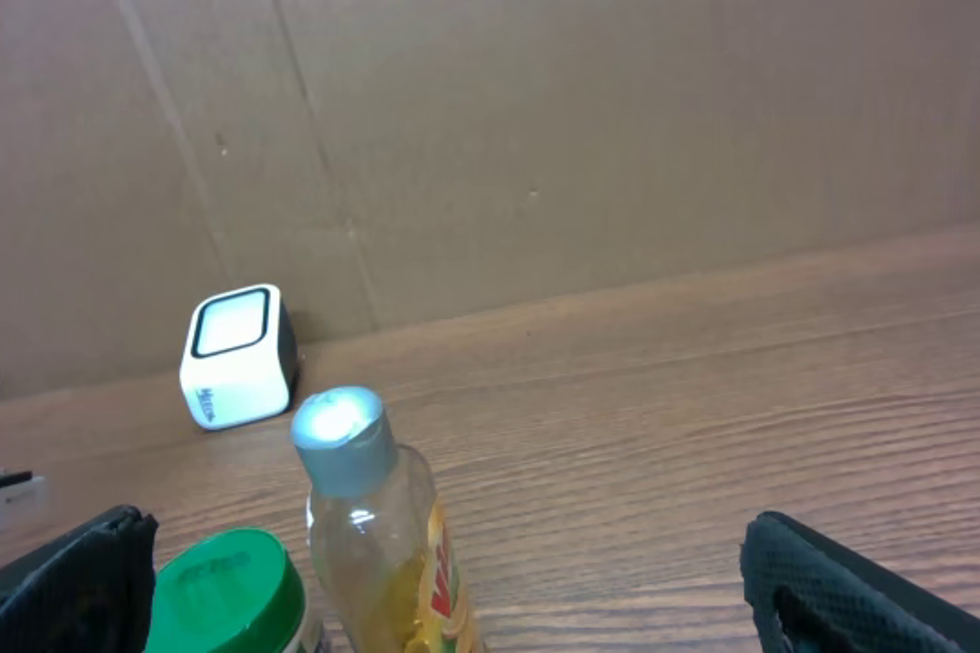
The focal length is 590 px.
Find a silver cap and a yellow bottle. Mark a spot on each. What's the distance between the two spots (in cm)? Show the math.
Silver cap: at (342, 432), depth ≈ 18.3 cm
Yellow bottle: at (378, 532), depth ≈ 19.3 cm
Offset in the image plane ≈ 3.6 cm
Depth offset = 19.3 - 18.3 = 1.0 cm
Total distance = sqrt(offset in the image plane^2 + depth offset^2) = sqrt(3.6^2 + 1.0^2) = 3.7 cm
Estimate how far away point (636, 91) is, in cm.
53.8
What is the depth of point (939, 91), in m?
0.52
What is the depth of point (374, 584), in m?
0.20
